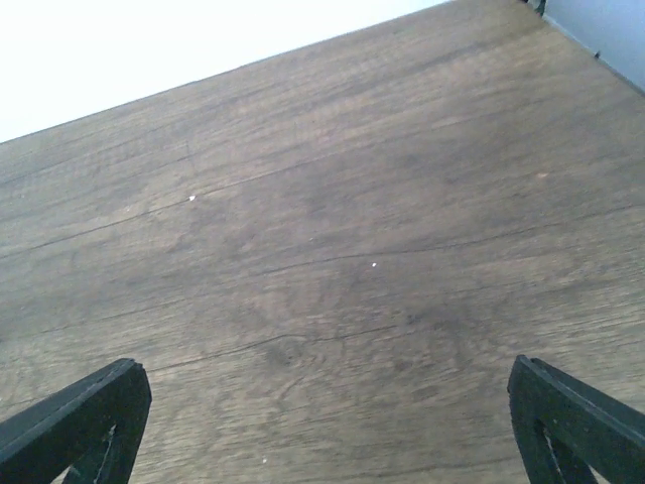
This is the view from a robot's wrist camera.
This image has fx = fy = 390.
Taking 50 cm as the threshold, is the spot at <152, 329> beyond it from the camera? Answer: nope
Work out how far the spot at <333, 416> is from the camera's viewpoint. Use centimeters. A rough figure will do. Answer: 17
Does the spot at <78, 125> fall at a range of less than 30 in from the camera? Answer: yep
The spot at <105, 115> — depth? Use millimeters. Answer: 388
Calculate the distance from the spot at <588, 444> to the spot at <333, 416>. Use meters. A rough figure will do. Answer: 0.12
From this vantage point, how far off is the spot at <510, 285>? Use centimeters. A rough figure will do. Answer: 19
